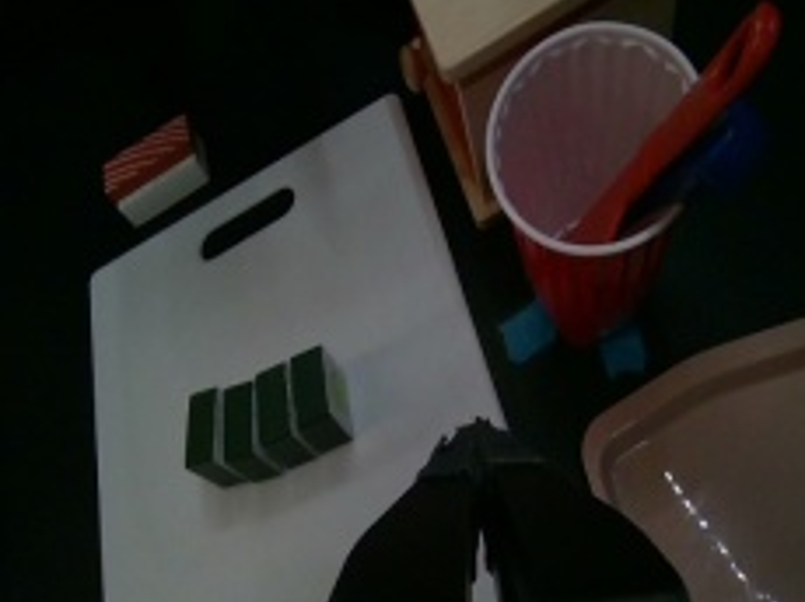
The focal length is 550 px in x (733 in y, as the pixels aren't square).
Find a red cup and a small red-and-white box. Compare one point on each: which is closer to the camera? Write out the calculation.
Red cup: at (603, 148), depth ≈ 31.7 cm
Small red-and-white box: at (155, 169), depth ≈ 44.1 cm
Depths: 31.7 < 44.1
Closer to the camera: red cup
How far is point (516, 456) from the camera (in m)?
0.116
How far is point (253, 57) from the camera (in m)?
0.508
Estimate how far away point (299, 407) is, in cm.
32.6
